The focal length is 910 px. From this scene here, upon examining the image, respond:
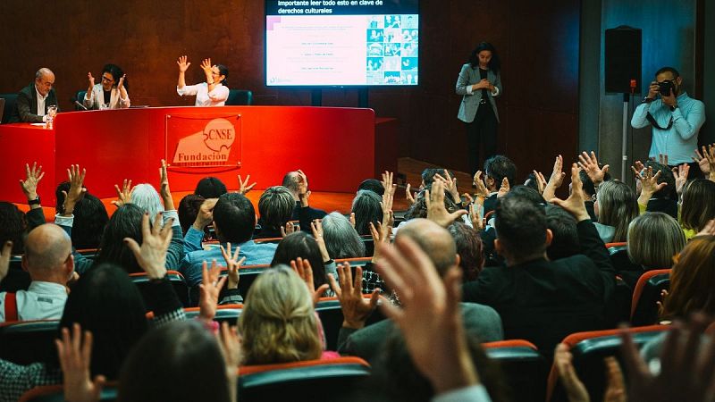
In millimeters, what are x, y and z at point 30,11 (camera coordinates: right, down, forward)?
(-4059, -2360, 11258)

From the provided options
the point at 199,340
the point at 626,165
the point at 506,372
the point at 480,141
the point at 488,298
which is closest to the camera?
the point at 199,340

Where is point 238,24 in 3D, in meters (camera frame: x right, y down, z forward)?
(-1.60, -2.37, 12.15)

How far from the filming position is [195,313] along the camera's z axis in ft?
9.63

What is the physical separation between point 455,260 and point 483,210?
9.32 feet

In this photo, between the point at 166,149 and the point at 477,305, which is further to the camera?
the point at 166,149

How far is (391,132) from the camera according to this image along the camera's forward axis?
381 inches

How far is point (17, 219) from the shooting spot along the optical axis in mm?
4195

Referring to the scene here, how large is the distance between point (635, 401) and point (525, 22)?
9.37 metres

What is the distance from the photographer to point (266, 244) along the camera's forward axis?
4.47 metres

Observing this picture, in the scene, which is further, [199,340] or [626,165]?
[626,165]

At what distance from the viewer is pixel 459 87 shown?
32.2ft

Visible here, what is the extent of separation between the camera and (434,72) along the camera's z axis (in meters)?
12.3

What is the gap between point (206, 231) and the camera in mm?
5781

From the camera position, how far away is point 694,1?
24.8 feet

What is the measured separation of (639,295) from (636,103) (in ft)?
18.9

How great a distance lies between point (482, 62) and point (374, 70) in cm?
130

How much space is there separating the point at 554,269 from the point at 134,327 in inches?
54.9

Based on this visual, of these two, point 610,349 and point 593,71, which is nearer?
point 610,349

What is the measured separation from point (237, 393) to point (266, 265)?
1783 millimetres

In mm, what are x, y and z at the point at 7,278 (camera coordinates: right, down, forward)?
(-1454, 321, 3764)

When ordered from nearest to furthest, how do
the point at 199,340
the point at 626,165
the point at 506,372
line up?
1. the point at 199,340
2. the point at 506,372
3. the point at 626,165

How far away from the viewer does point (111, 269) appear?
2.28 metres
